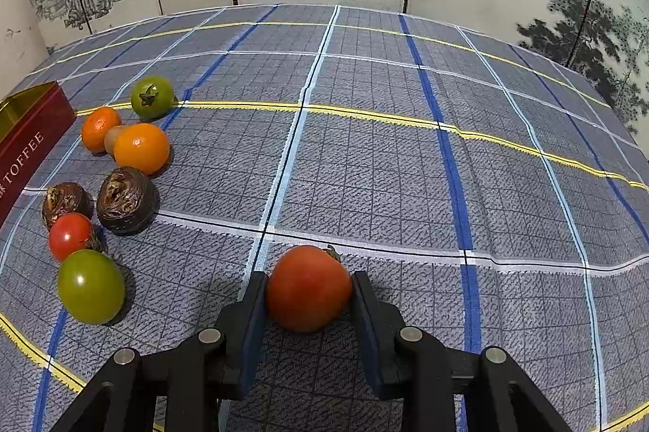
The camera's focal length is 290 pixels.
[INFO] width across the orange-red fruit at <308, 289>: 3 cm
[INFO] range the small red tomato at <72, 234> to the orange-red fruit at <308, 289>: 13 cm
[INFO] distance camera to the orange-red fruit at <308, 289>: 10 cm
